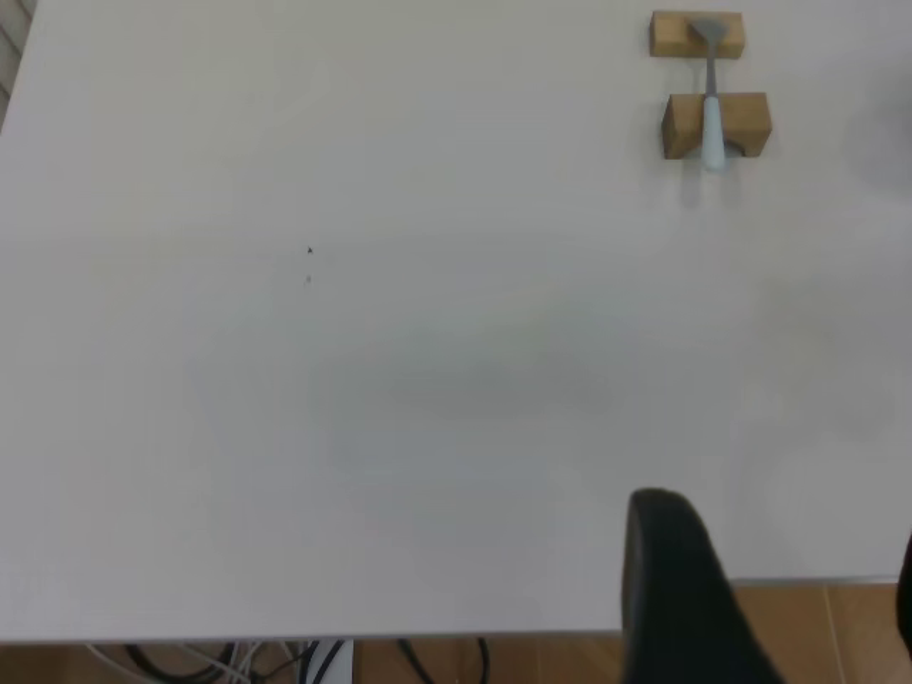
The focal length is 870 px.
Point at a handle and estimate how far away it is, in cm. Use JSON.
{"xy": [714, 146], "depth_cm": 55.0}
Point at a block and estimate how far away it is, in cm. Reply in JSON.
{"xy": [673, 39], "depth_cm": 60.8}
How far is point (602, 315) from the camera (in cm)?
53.3
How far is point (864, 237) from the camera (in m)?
0.551
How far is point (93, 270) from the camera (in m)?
0.555
